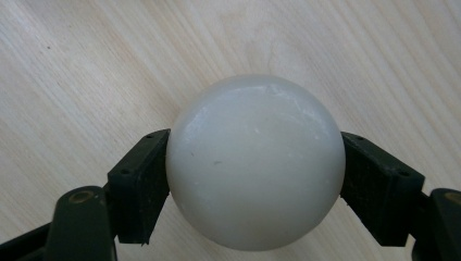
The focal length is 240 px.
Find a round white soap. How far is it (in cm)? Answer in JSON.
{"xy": [257, 158], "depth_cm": 7.6}
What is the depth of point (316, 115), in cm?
7.8
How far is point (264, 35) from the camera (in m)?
0.138
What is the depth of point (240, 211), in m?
0.080
